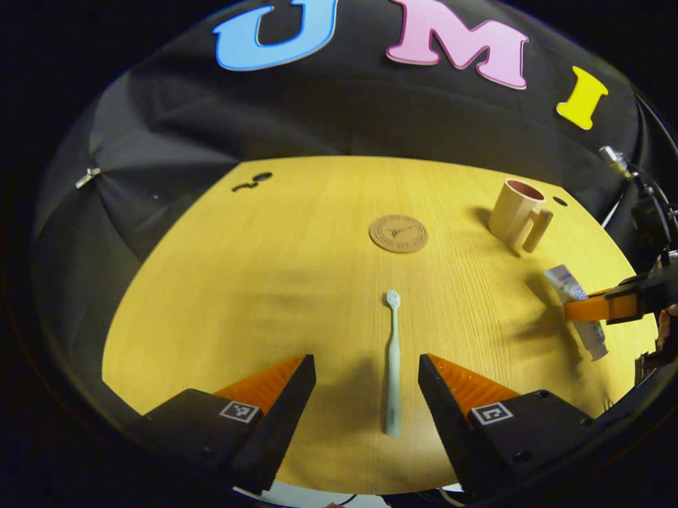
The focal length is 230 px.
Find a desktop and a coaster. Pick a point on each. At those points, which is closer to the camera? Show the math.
Desktop: at (257, 281), depth ≈ 26.2 cm
Coaster: at (397, 234), depth ≈ 33.7 cm
Depths: 26.2 < 33.7
Closer to the camera: desktop
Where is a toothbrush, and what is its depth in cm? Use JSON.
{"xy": [392, 363], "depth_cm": 19.7}
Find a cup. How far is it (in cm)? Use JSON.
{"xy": [517, 212], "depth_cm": 29.4}
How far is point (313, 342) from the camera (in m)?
0.212
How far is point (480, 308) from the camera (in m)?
0.245
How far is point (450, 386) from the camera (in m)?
0.096
